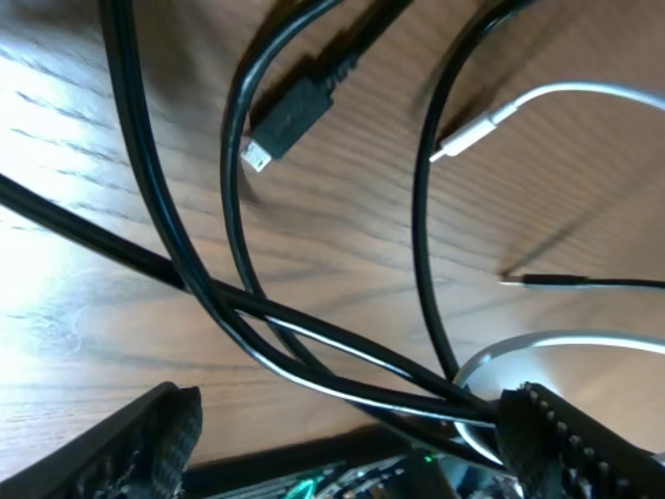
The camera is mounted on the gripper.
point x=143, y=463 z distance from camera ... 3.1 in
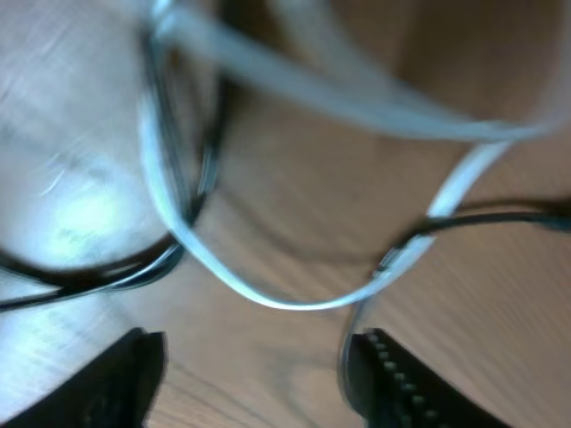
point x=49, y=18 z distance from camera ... 4.1 in
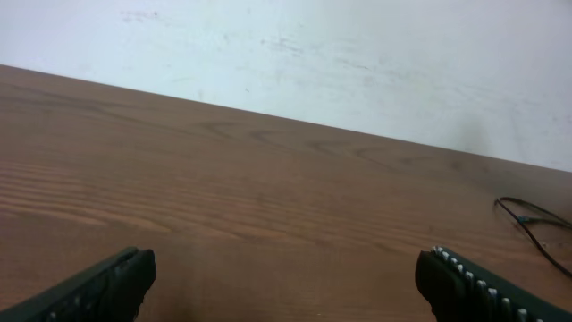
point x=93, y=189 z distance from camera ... 12.7 in
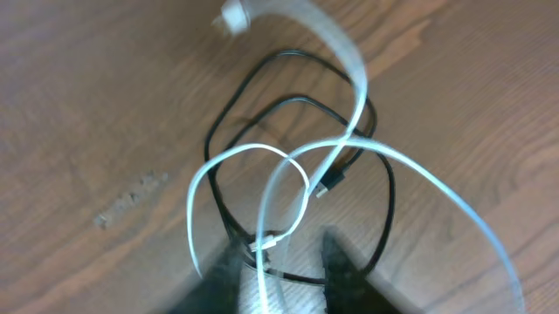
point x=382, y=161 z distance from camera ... 11.1 in
